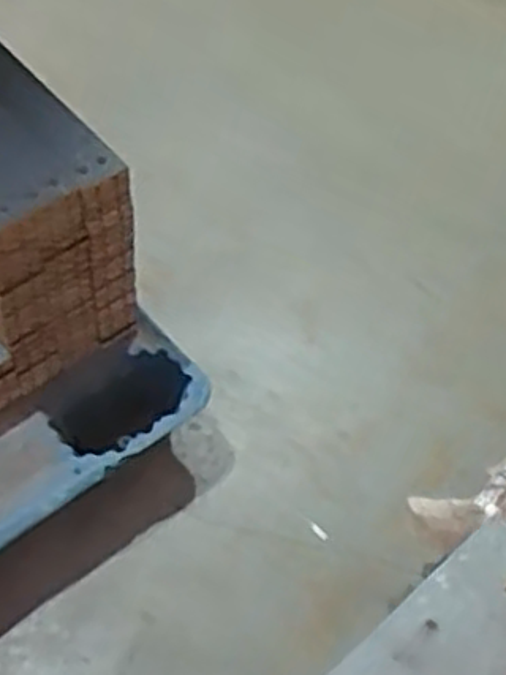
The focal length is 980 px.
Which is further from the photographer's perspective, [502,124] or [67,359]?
[502,124]

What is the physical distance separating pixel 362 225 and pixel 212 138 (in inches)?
14.30

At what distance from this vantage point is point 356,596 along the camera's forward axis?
1502 mm

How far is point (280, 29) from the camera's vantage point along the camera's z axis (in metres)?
2.23

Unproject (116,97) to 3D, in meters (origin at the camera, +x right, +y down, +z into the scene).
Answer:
(-0.284, -0.489, 2.100)

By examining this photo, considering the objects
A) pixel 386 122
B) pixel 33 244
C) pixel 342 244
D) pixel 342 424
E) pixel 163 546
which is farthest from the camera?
pixel 386 122

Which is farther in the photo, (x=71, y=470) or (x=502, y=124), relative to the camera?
(x=502, y=124)

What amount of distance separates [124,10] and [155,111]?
31.0cm

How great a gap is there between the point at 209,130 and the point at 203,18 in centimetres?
33.5

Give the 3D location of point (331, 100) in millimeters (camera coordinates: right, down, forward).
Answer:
(159, -481, 2114)

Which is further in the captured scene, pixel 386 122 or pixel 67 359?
pixel 386 122

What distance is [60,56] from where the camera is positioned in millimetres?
2137

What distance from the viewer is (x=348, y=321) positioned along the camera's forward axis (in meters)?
1.79

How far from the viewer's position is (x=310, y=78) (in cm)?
214.3

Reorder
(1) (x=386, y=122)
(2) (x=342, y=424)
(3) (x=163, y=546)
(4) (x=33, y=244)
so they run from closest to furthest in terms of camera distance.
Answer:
(4) (x=33, y=244), (3) (x=163, y=546), (2) (x=342, y=424), (1) (x=386, y=122)

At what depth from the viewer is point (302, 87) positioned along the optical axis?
213.1cm

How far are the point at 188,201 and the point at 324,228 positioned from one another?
26.4 centimetres

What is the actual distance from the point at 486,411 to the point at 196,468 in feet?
1.67

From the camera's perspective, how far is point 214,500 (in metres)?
1.60

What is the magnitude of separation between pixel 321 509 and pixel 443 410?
284 mm

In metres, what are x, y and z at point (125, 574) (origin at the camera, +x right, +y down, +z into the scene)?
(-0.199, 0.370, 1.492)

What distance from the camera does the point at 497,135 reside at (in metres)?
2.07

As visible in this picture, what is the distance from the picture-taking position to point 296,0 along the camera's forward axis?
229.3cm
